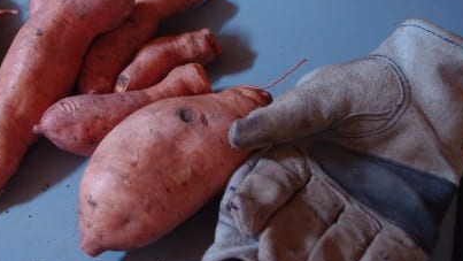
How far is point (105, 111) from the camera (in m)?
0.61
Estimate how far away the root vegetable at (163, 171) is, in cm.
57.6
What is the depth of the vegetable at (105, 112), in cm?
63.1
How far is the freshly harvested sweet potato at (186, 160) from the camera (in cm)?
57.6
